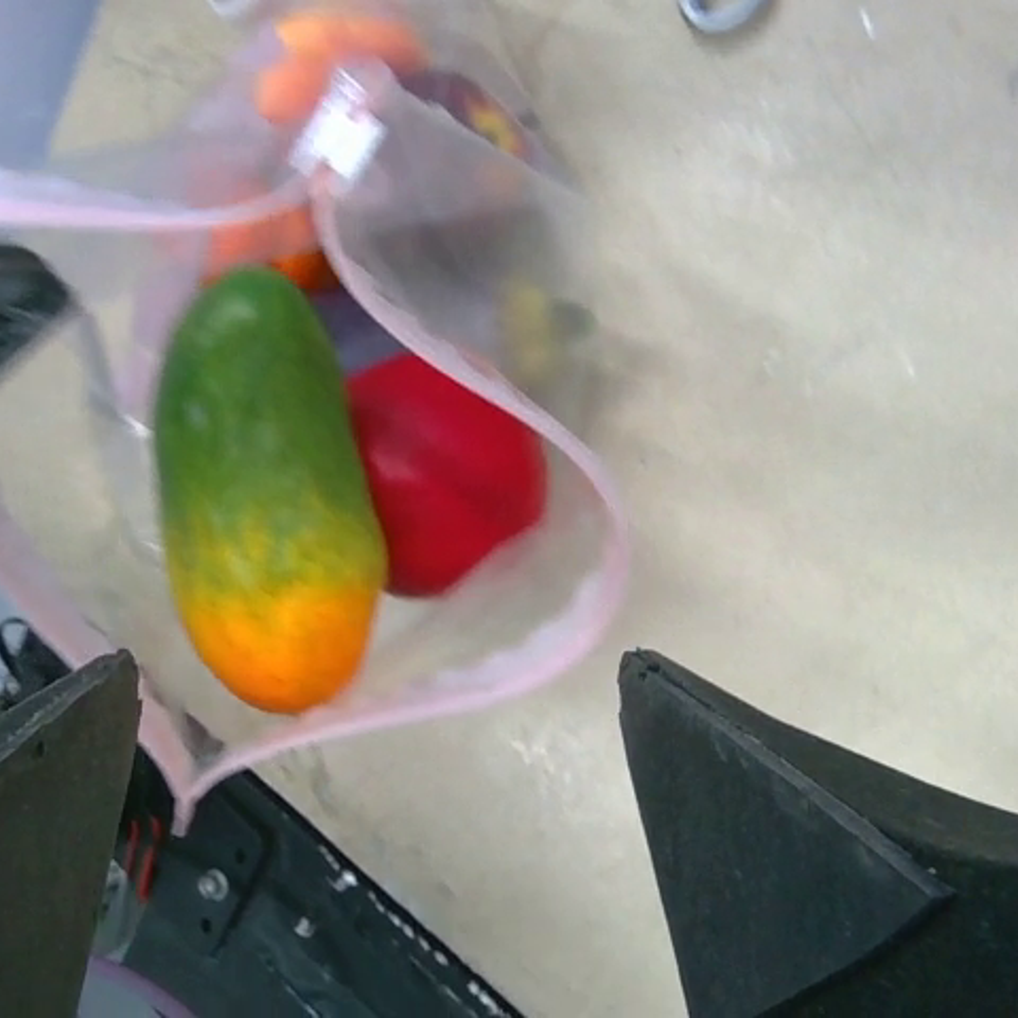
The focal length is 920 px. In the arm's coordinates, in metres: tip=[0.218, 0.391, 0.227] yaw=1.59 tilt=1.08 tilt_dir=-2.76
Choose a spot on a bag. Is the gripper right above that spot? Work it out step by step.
Bag: pixel (308, 185)
Where the gripper would land: (722, 674)
Error right in the image ≈ -0.017 m
Error up in the image ≈ 0.092 m
Image right, in the arm's axes = (cos(yaw), sin(yaw)) = (cos(1.59), sin(1.59)) = (-0.019, 1.000)
Image up, in the arm's axes = (-sin(yaw), cos(yaw)) = (-1.000, -0.019)
Move = error right * image right + error up * image up = -0.017 * (-0.019, 1.000) + 0.092 * (-1.000, -0.019) = (-0.092, -0.019) m
Goal = tip + move = (0.218, 0.391) + (-0.092, -0.019) = (0.126, 0.372) m
Length of the move = sqrt((-0.092)^2 + (-0.019)^2) = 0.094 m
Lined up (within 0.02 m)? 0.094 >= 0.02, so no
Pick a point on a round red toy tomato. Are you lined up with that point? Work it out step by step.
Round red toy tomato: pixel (450, 454)
Where the gripper would land: (722, 674)
Error right in the image ≈ -0.042 m
Error up in the image ≈ 0.062 m
Image right, in the arm's axes = (cos(yaw), sin(yaw)) = (cos(1.59), sin(1.59)) = (-0.019, 1.000)
Image up, in the arm's axes = (-sin(yaw), cos(yaw)) = (-1.000, -0.019)
Move = error right * image right + error up * image up = -0.042 * (-0.019, 1.000) + 0.062 * (-1.000, -0.019) = (-0.061, -0.043) m
Goal = tip + move = (0.218, 0.391) + (-0.061, -0.043) = (0.157, 0.348) m
Length of the move = sqrt((-0.061)^2 + (-0.043)^2) = 0.075 m
Lined up (within 0.02 m)? 0.075 >= 0.02, so no
